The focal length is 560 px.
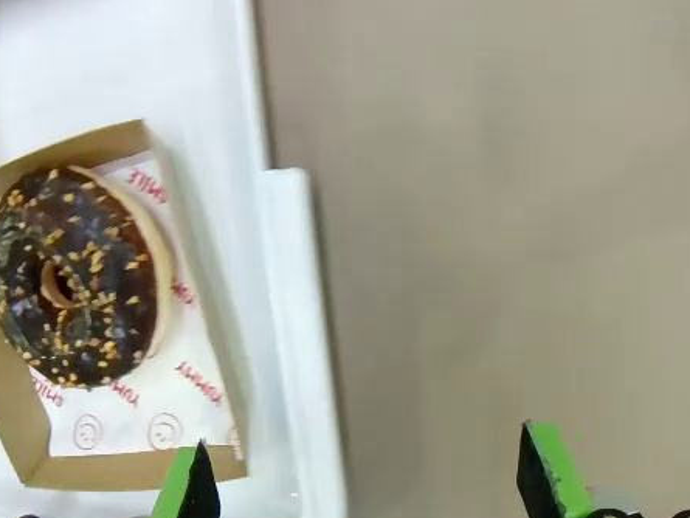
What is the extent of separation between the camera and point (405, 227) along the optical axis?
218mm

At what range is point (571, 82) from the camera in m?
0.200

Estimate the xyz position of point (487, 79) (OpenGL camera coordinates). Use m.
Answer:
(0.055, 0.069, -0.204)

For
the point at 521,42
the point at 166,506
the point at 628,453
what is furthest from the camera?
the point at 628,453

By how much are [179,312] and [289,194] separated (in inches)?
2.96

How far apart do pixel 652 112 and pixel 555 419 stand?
135 millimetres

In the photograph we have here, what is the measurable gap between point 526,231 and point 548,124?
43 millimetres

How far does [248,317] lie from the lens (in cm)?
22.4

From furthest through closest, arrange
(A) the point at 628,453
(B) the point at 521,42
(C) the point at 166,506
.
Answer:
1. (A) the point at 628,453
2. (B) the point at 521,42
3. (C) the point at 166,506

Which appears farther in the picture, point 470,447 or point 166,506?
point 470,447

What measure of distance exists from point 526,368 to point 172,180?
0.533ft

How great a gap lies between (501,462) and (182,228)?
0.169 m

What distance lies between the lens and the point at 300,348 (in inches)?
8.18

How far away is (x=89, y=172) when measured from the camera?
0.672 ft

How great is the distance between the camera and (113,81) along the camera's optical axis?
216 millimetres

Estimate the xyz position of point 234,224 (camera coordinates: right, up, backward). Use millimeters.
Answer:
(-43, 14, -218)

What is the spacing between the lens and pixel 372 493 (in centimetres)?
24.2

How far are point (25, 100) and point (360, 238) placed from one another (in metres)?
0.167

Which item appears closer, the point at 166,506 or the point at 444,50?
the point at 166,506

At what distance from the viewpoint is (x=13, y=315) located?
21.0cm

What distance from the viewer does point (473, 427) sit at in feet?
0.754

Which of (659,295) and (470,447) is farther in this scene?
(470,447)

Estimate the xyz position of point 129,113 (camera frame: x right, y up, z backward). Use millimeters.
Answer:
(-90, 61, -218)
